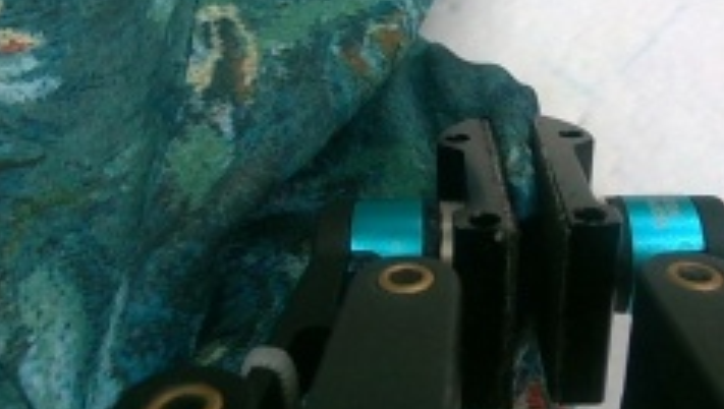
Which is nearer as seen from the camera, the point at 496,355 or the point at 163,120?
the point at 496,355

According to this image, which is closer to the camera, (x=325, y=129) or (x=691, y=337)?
(x=691, y=337)

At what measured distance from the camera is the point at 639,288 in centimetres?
6.9

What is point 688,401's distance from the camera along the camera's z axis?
5.8 centimetres

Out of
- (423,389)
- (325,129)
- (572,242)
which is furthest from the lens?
(325,129)

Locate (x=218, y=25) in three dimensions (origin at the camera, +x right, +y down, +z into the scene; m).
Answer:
(-0.031, -0.039, 0.149)

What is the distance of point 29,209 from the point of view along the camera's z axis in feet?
0.406

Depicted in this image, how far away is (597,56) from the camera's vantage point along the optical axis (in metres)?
0.142

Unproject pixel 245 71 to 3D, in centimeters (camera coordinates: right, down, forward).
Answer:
(-2.3, -2.7, 13.9)

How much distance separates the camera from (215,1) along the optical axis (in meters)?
0.154

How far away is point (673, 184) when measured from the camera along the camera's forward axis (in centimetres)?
12.6

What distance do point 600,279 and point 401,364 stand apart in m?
0.034

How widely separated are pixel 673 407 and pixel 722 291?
0.013m

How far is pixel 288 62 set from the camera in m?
0.138

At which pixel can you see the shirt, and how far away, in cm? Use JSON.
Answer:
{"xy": [71, 44], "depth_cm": 14.9}

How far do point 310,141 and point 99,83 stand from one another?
0.049 metres

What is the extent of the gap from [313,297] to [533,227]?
33mm

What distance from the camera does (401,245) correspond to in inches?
3.43
